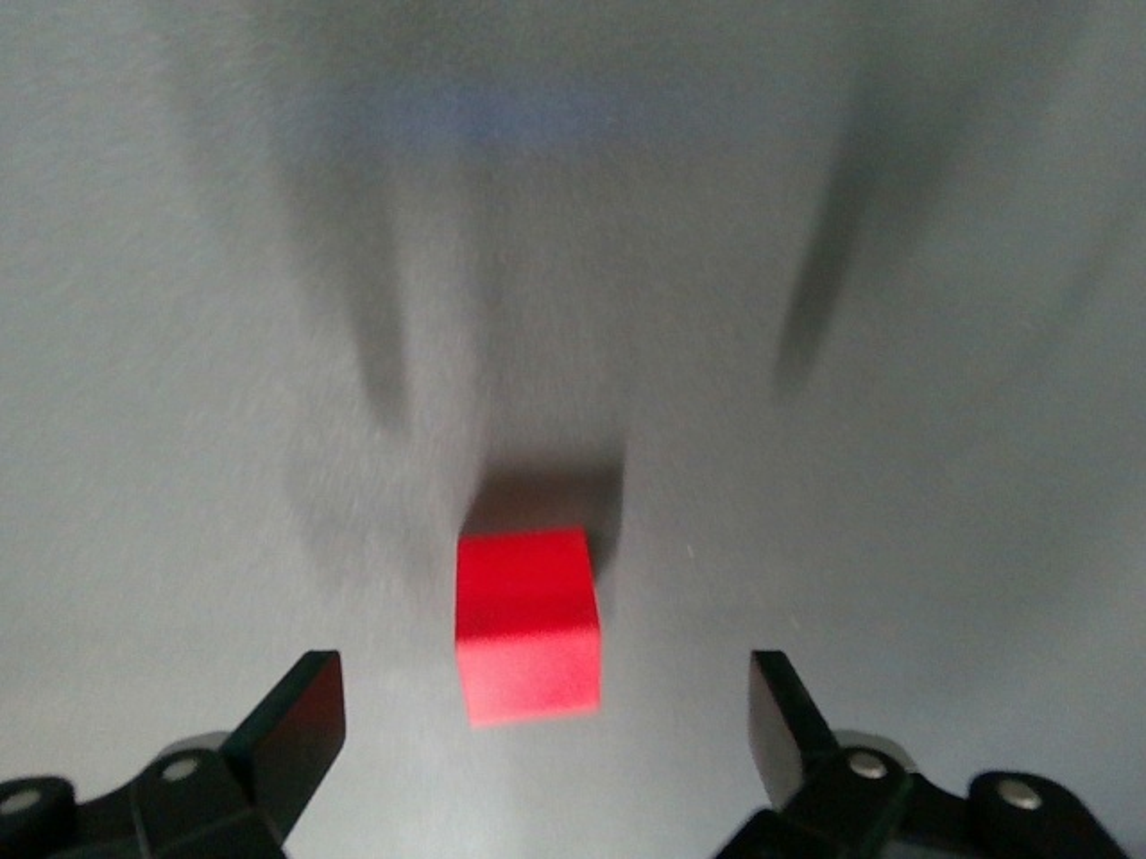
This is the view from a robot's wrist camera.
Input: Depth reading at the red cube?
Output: 16.1 centimeters
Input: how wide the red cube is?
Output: 3.3 centimeters
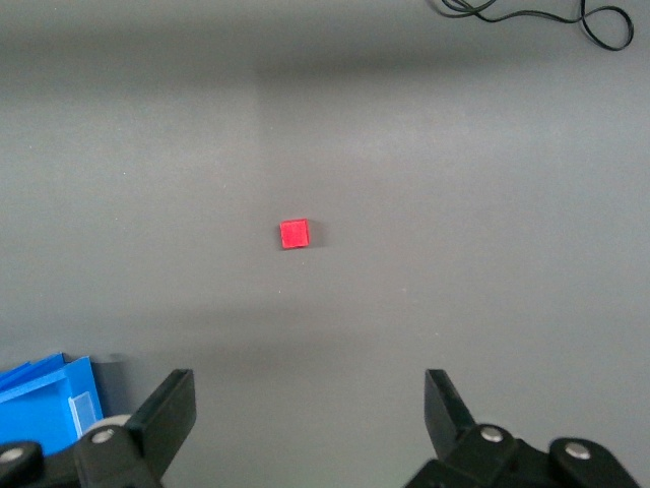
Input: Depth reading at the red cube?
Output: 58.3 centimeters
